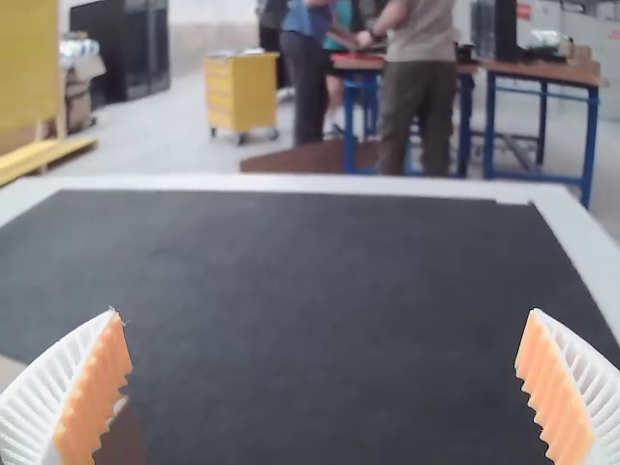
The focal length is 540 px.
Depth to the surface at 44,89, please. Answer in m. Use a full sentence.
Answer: As far as I can tell, the surface at 44,89 is 4.13 m from the camera.
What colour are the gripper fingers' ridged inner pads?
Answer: Light orange
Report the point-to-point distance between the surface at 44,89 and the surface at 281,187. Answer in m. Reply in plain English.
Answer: Straight-line distance, the surface at 44,89 to the surface at 281,187: 4.16 m.
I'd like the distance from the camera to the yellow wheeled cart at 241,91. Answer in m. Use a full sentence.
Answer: Along the camera's viewing axis, the yellow wheeled cart at 241,91 is 4.68 m out.
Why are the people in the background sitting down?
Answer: They're standing, not sitting.
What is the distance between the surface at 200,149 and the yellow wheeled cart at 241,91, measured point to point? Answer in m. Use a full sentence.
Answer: From the surface at 200,149 to the yellow wheeled cart at 241,91 it is 0.65 m.
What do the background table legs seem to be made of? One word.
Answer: Metal
